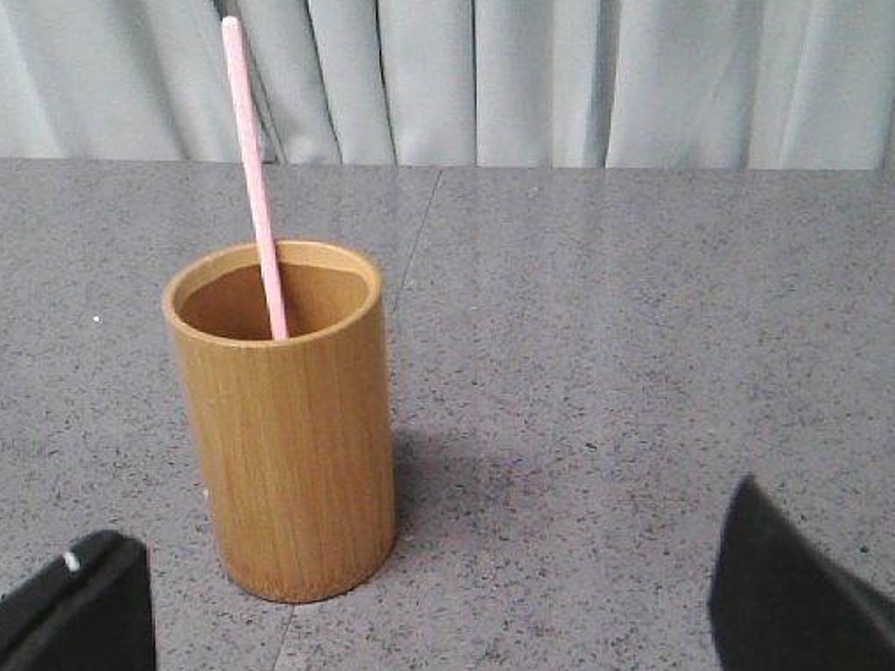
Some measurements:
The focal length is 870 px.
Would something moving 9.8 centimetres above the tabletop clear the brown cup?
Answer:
no
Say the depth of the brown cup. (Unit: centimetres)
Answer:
Approximately 31.8 centimetres.
